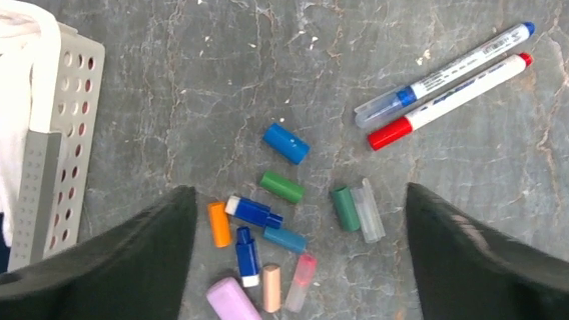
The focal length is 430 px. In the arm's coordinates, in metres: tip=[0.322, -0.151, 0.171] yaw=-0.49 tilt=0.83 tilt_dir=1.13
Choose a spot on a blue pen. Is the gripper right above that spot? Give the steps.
Blue pen: pixel (374, 114)
Where the gripper would land: (315, 155)
Offset right in the picture: about 0.040 m
Offset up in the picture: about 0.028 m
Picture right, in the arm's axes = (cos(yaw), sin(yaw)) = (cos(-0.49), sin(-0.49)) = (0.882, -0.471)
Picture up, in the arm's axes = (-sin(yaw), cos(yaw)) = (0.471, 0.882)
Move = offset right * picture right + offset up * picture up = 0.040 * (0.882, -0.471) + 0.028 * (0.471, 0.882) = (0.048, 0.006) m
Goal = tip + move = (0.322, -0.151) + (0.048, 0.006) = (0.370, -0.145) m
Distance to move = sqrt(0.048^2 + 0.006^2) = 0.048 m
Lined up (within 0.02 m)? 0.048 >= 0.02, so no
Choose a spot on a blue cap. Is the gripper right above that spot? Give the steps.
Blue cap: pixel (278, 138)
Where the gripper would land: (315, 155)
Offset right in the picture: about -0.024 m
Offset up in the picture: about 0.013 m
Picture right, in the arm's axes = (cos(yaw), sin(yaw)) = (cos(-0.49), sin(-0.49)) = (0.882, -0.471)
Picture up, in the arm's axes = (-sin(yaw), cos(yaw)) = (0.471, 0.882)
Move = offset right * picture right + offset up * picture up = -0.024 * (0.882, -0.471) + 0.013 * (0.471, 0.882) = (-0.015, 0.023) m
Goal = tip + move = (0.322, -0.151) + (-0.015, 0.023) = (0.307, -0.128) m
Distance to move = sqrt((-0.015)^2 + 0.023^2) = 0.027 m
Lined up (within 0.02 m)? 0.027 >= 0.02, so no
